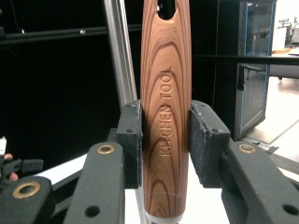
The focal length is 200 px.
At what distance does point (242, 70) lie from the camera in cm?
139.9

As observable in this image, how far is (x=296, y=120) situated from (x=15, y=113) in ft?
7.750

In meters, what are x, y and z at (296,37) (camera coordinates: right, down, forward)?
(3.311, -1.671, 4.471)

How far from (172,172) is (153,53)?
0.056 m

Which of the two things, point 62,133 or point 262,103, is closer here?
point 62,133

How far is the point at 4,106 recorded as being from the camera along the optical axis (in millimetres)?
1005

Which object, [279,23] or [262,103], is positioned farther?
[279,23]

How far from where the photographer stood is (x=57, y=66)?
43.77 inches

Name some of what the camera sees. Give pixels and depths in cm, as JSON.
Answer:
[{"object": "brown wooden tool handle", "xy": [166, 112], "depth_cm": 9.3}]

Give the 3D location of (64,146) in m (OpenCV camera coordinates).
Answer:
(-0.521, 0.214, 1.246)

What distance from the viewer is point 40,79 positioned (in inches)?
42.45

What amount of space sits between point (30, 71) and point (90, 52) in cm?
33.9

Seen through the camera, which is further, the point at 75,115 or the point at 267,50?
the point at 267,50

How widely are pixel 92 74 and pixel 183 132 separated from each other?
1.229m

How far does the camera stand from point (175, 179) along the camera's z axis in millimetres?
99

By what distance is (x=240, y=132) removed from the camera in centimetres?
173.7

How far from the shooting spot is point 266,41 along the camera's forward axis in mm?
1587

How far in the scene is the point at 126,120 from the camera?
85 mm
